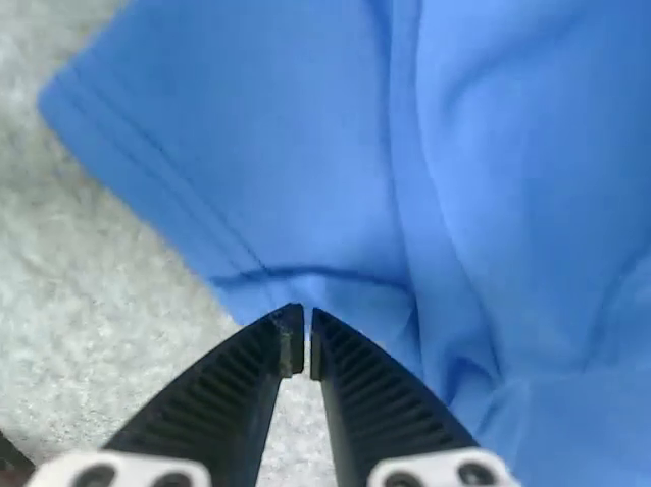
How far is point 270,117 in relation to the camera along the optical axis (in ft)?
0.404

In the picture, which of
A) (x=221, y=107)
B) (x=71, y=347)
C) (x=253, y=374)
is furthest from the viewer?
(x=71, y=347)

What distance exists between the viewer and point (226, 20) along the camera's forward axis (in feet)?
0.368

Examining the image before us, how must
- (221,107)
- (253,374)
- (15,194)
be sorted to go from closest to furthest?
(253,374)
(221,107)
(15,194)

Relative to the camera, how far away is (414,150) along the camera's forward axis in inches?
4.88

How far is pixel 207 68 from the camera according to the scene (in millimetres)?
118

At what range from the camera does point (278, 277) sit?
0.151m

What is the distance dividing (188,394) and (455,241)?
8.7 centimetres

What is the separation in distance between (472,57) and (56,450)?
0.239m

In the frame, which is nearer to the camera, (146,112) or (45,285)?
(146,112)

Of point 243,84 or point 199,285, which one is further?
point 199,285

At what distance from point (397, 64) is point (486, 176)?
0.039m

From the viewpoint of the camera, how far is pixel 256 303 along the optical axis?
0.158 m

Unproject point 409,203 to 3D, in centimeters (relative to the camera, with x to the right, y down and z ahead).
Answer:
(2.4, -1.2, 13.2)

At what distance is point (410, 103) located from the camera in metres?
0.118

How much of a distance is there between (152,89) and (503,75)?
0.090m

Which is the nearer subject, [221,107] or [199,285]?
[221,107]

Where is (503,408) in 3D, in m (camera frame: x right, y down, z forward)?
(0.065, 0.060, 0.166)

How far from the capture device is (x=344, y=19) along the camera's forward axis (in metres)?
0.110

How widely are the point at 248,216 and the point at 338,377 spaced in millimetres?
59

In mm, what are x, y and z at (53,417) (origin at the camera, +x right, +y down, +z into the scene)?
(-118, 75, 202)

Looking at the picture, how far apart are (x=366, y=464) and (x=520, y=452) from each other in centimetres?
13.1

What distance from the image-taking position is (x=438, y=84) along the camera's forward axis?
4.52 inches
